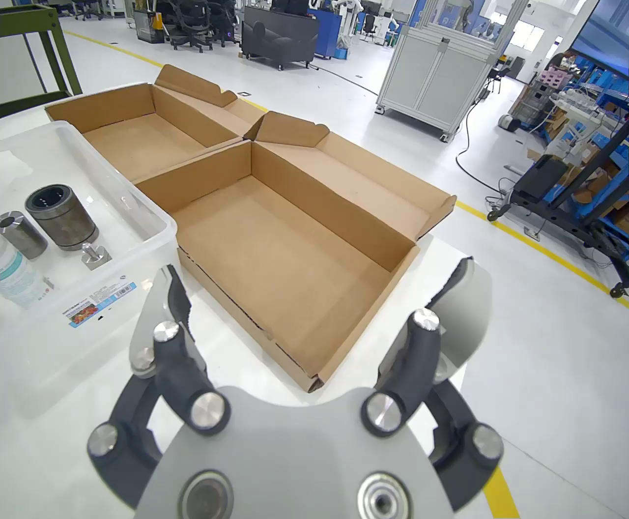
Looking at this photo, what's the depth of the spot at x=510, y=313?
I'd estimate 1.118 m.
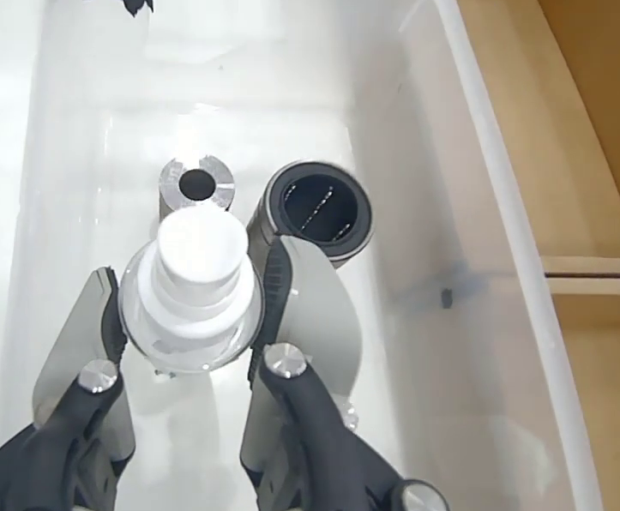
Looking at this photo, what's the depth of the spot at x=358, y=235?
I'd estimate 0.192 m.
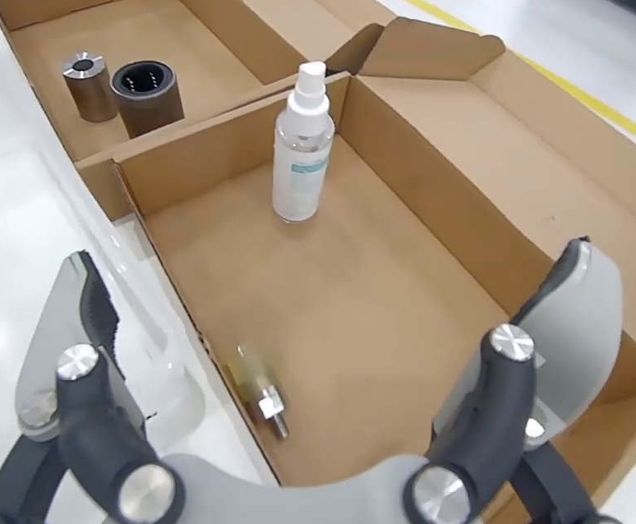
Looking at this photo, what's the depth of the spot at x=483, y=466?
I'd estimate 0.068 m.
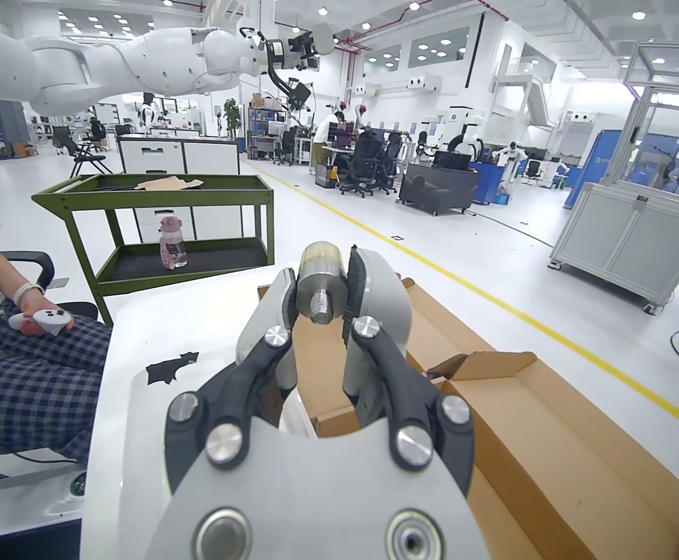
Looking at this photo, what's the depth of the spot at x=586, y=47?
I'd estimate 3.448 m.
